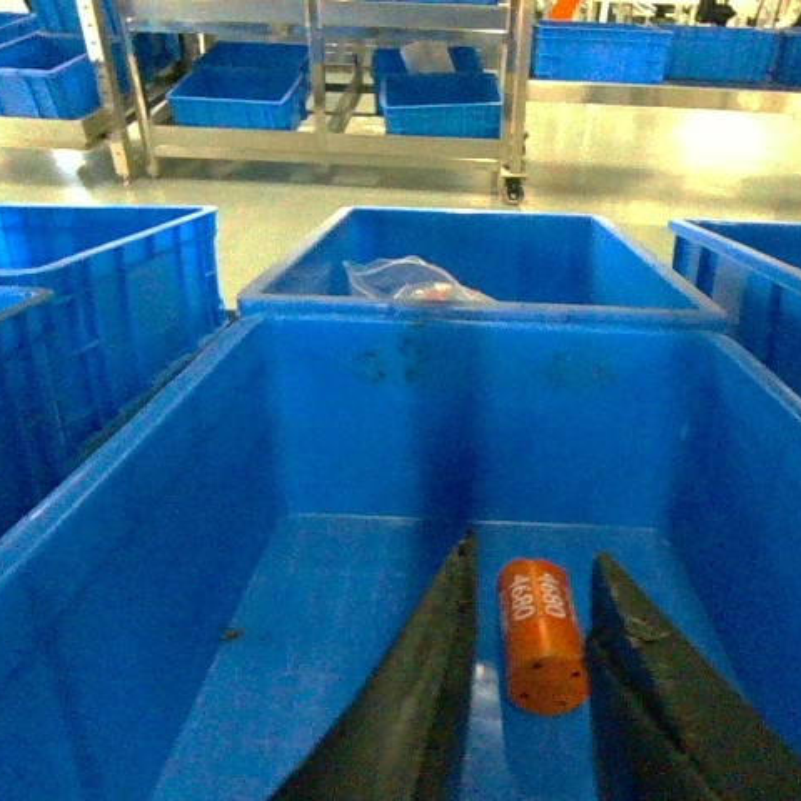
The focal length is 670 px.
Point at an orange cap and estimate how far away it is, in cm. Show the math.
Pixel: (538, 616)
Endpoints: (534, 559), (550, 715)
Size in the image = sqrt((550 - 534)^2 + (715 - 559)^2) = 157 px
Physical size ≈ 8.4 cm
Depth = focal length * physical size / size in the image = 670 * 8.4 / 157 = 35.8 cm
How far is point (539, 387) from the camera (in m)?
0.462
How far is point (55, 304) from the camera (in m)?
0.543
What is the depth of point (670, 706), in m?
0.066
